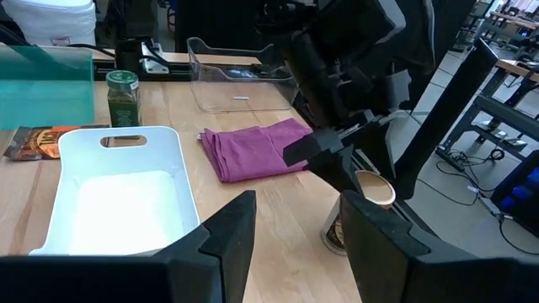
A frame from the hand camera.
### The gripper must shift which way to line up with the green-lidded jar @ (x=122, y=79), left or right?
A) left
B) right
A

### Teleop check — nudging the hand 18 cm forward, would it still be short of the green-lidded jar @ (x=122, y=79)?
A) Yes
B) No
A

